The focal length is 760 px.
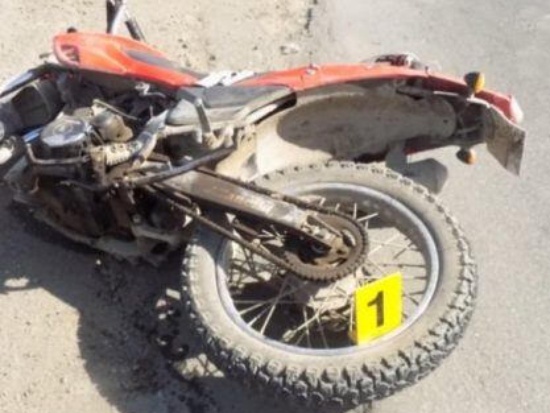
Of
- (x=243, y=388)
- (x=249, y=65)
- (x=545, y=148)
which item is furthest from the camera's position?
(x=249, y=65)

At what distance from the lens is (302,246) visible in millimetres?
3308

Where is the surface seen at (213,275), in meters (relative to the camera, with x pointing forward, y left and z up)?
(3.27, 0.27, -0.30)

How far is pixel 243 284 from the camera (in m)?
3.62

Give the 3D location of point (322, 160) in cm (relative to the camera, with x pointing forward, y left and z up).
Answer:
(384, -24, 23)

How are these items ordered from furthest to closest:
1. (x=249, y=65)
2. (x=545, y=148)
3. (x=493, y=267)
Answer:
(x=249, y=65) → (x=545, y=148) → (x=493, y=267)

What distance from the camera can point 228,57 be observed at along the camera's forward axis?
5845 millimetres

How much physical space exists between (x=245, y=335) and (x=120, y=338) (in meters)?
0.81

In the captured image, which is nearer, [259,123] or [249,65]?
[259,123]

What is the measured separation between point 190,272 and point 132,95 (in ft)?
4.05

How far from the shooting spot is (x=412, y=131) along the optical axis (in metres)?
3.76

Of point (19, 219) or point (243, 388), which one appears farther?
point (19, 219)

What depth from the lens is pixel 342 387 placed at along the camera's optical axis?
9.38 ft

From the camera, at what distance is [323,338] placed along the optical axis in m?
3.32

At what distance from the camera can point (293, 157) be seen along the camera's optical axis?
381 centimetres

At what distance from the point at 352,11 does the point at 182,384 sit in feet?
13.5

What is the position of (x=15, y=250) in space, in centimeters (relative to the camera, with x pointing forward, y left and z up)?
(412, 143, -24)

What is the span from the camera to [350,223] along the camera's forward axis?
3309 millimetres

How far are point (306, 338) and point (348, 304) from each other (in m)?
0.25

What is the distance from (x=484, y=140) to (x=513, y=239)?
24.5 inches

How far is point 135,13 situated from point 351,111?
346 cm

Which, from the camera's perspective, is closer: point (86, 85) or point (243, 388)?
point (243, 388)

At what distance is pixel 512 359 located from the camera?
3308mm
